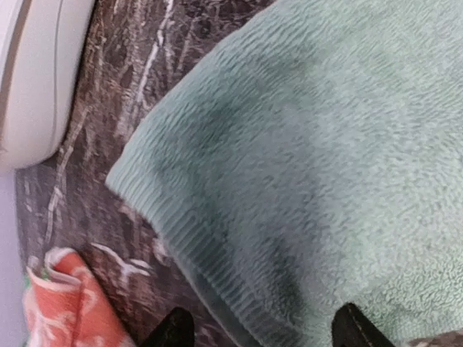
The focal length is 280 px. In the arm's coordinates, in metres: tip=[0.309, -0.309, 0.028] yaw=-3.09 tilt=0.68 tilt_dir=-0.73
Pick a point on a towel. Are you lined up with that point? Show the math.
Towel: pixel (347, 135)
Where the gripper would land if it went straight down: (282, 303)
Gap right in the picture: about 0.026 m
Gap up in the picture: about 0.066 m
Picture right, in the arm's axes = (cos(yaw), sin(yaw)) = (cos(-3.09), sin(-3.09)) = (-0.999, -0.052)
Picture up, in the arm's axes = (-sin(yaw), cos(yaw)) = (0.052, -0.999)
Move = gap right * picture right + gap up * picture up = 0.026 * (-0.999, -0.052) + 0.066 * (0.052, -0.999) = (-0.023, -0.067) m
New position = tip + move = (0.309, -0.309) + (-0.023, -0.067) = (0.286, -0.376) m
Length of the move = sqrt((-0.023)^2 + (-0.067)^2) = 0.071 m
Lined up (within 0.02 m)? 0.071 >= 0.02, so no
